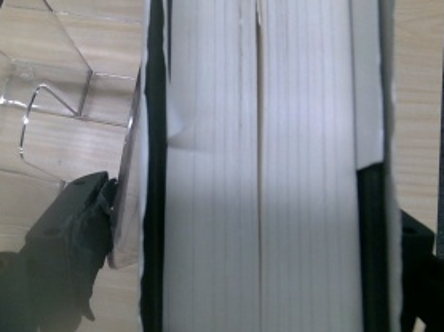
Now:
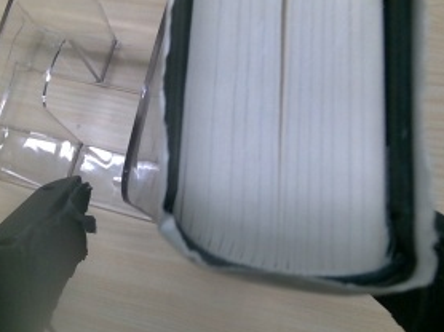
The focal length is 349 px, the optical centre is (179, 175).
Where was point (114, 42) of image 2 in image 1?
[89, 72]
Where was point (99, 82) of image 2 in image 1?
[77, 115]
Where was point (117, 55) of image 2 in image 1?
[94, 85]
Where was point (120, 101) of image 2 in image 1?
[100, 133]
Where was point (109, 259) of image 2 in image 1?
[101, 296]
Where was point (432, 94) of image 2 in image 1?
[409, 112]
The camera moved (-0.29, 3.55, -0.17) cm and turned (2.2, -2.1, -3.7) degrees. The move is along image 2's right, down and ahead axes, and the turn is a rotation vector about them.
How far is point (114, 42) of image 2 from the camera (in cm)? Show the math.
Match in image 1: (89, 72)
Lens distortion: small
With the camera's turn undone = (89, 72) rotated by (-2.2, 2.1, 3.7) degrees = (110, 82)
Parallax in y = 82 - 42 = 40 px
Pixels from centre = 82 - 175 = -93 px
Depth = (focal length * move down - pixels from centre * move ahead) / parallax = (349 * 3.55 - (-93) * (-0.17)) / 40 = (1238.95 - 15.81) / 40 = 1223.14 / 40 = 30.6 cm
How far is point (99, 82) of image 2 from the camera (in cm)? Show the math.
Match in image 1: (77, 115)
Lens distortion: small
With the camera's turn undone = (77, 115) rotated by (-2.2, 2.1, 3.7) degrees = (95, 123)
Parallax in y = 123 - 82 = 41 px
Pixels from centre = 123 - 175 = -52 px
Depth = (focal length * move down - pixels from centre * move ahead) / parallax = (349 * 3.55 - (-52) * (-0.17)) / 41 = (1238.95 - 8.84) / 41 = 1230.11 / 41 = 30.0 cm
